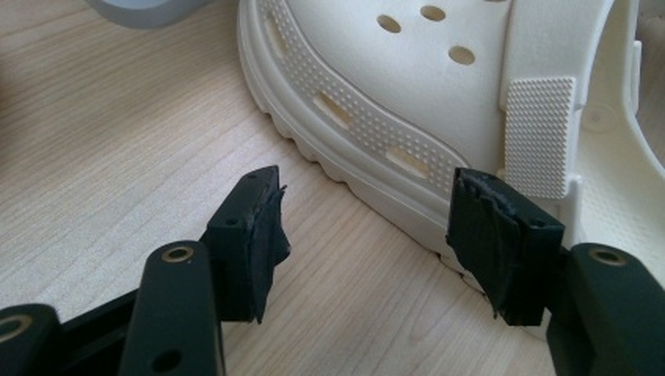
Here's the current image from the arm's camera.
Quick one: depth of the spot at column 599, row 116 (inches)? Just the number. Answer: 6.1
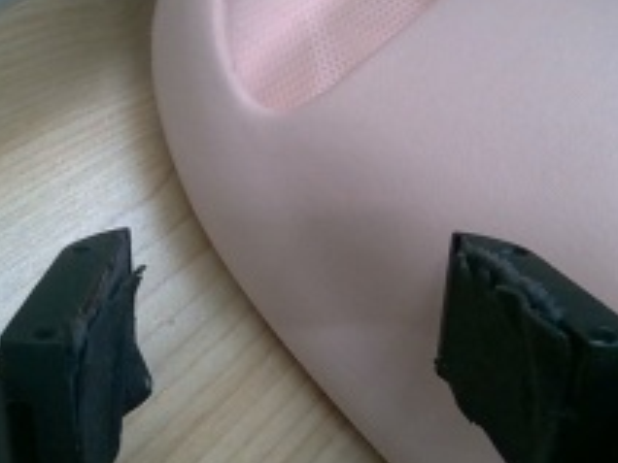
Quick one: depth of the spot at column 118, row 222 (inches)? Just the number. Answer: 5.9
